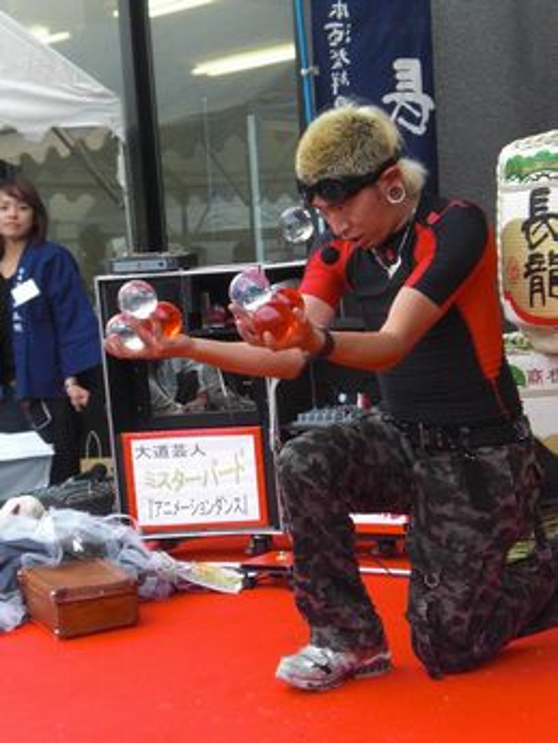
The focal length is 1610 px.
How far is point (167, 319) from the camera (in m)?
3.11
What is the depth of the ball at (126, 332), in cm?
315.0
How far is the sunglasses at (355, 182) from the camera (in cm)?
298.0
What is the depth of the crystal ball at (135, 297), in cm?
312.0
